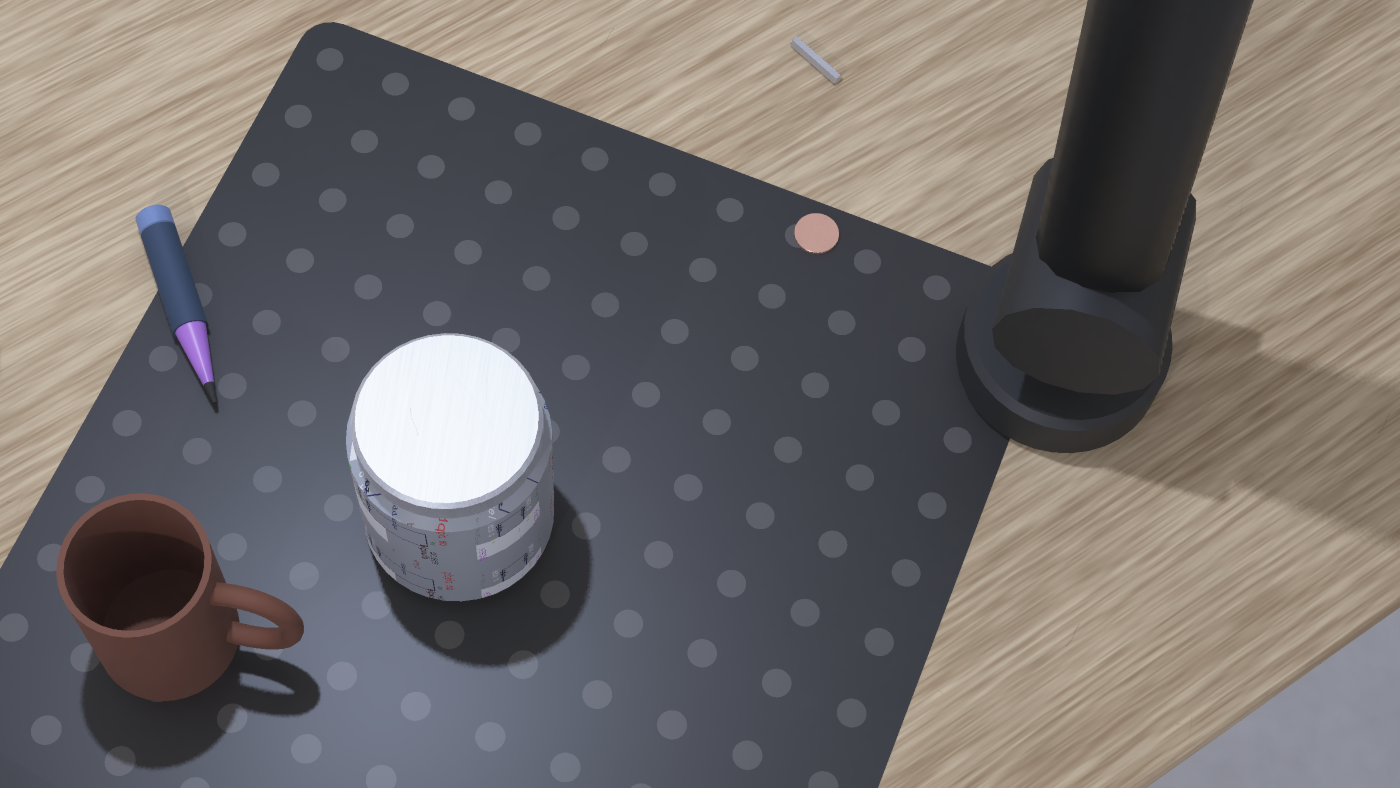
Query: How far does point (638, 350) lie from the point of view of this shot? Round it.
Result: 114 centimeters.
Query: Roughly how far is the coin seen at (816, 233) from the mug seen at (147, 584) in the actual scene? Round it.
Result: 37 centimeters.
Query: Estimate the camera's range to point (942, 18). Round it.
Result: 123 centimeters.
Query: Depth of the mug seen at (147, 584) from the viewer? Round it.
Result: 108 centimeters.
